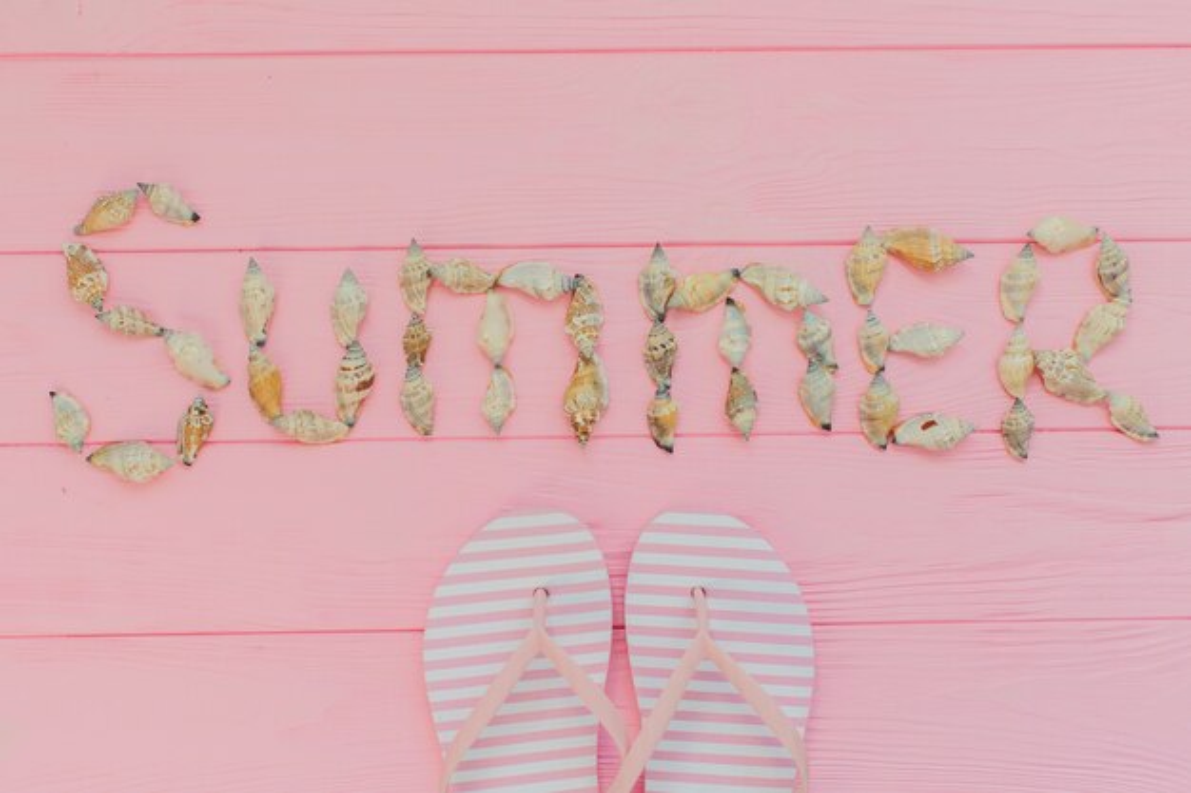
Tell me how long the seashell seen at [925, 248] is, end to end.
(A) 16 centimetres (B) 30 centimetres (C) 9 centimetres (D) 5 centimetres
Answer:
(D)
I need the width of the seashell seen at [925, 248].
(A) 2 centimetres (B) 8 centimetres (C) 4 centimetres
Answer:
(A)
